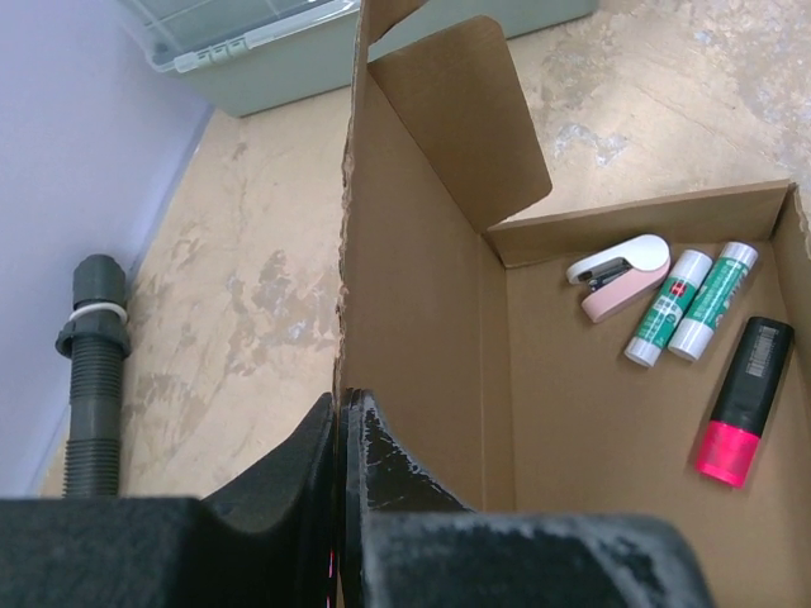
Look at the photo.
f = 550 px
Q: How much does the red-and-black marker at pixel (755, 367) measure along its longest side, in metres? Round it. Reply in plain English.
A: The maximum extent of the red-and-black marker at pixel (755, 367) is roughly 0.10 m.
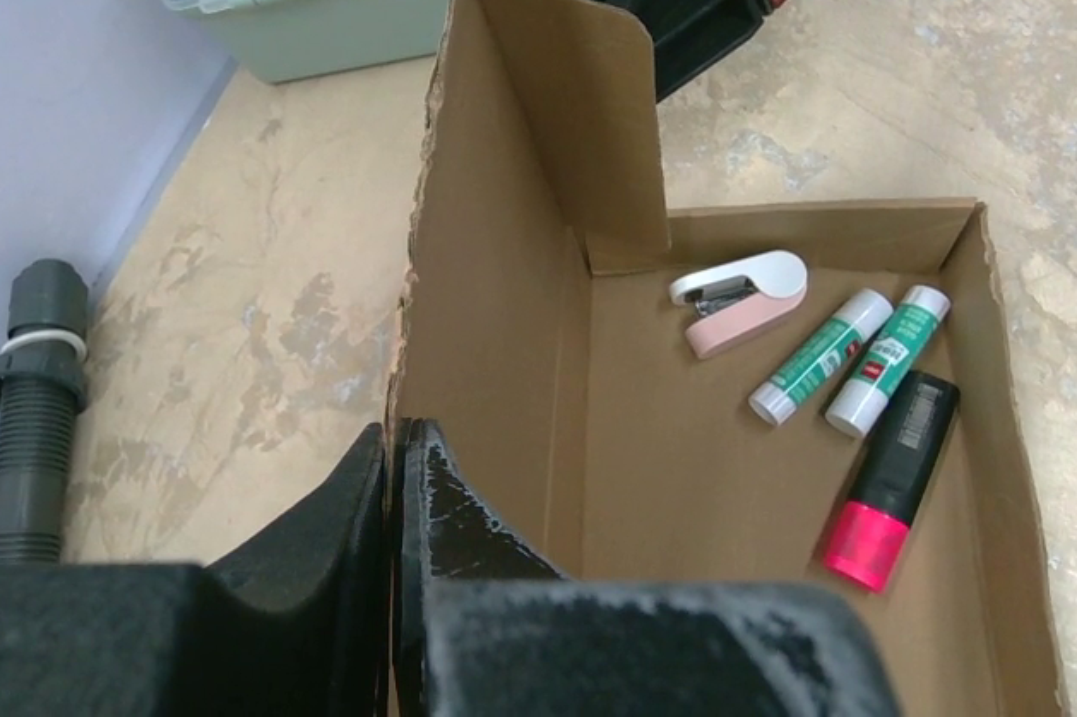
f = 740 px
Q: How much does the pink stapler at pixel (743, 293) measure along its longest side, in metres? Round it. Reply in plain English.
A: The maximum extent of the pink stapler at pixel (743, 293) is roughly 0.06 m.
